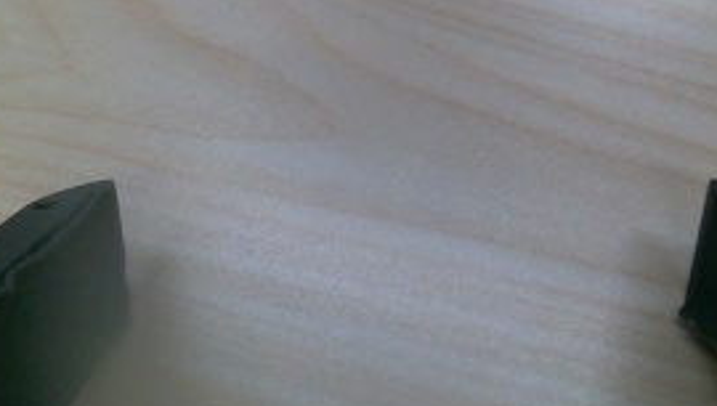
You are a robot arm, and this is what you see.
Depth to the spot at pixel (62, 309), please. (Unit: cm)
7.0 centimetres

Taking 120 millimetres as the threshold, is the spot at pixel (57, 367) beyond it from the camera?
No

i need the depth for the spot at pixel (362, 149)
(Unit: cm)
11.0 centimetres

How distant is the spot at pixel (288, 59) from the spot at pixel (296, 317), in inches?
2.1 inches

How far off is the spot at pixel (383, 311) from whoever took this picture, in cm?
9.9 centimetres

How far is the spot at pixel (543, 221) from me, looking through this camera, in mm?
105 millimetres

